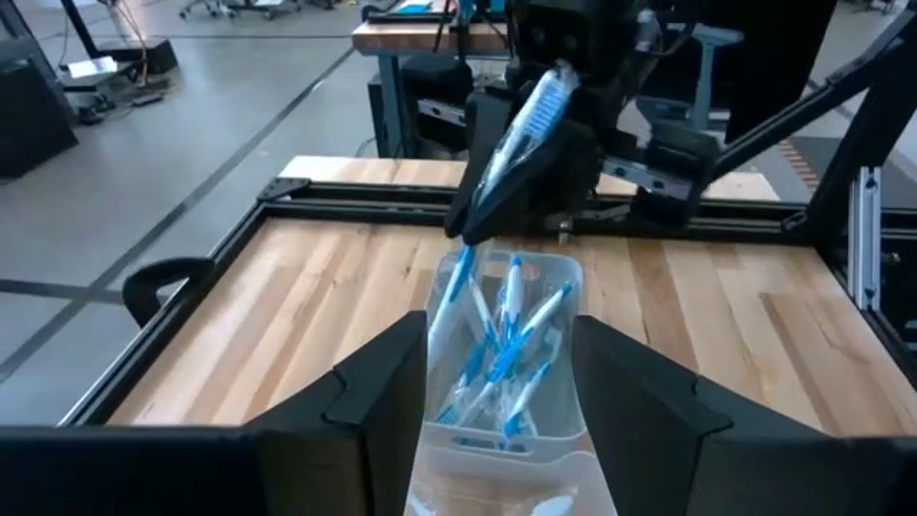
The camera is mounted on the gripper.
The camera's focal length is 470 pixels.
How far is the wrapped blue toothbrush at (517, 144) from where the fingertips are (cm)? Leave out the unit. 15.6
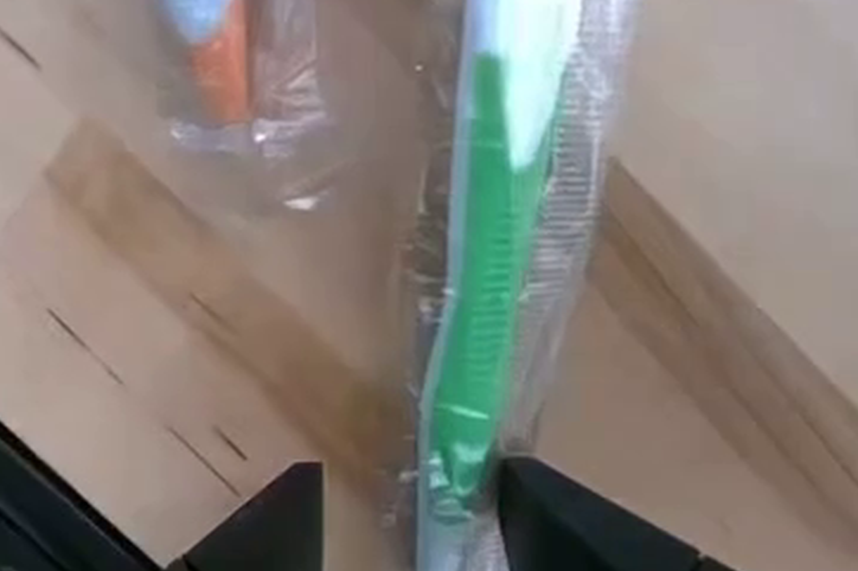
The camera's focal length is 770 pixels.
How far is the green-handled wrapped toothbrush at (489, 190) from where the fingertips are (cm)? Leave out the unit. 4.4
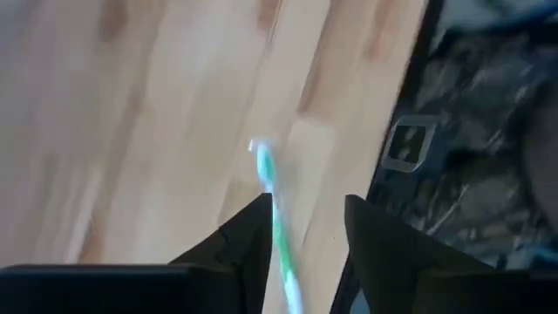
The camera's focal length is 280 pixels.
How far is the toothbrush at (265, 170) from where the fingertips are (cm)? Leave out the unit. 14.6
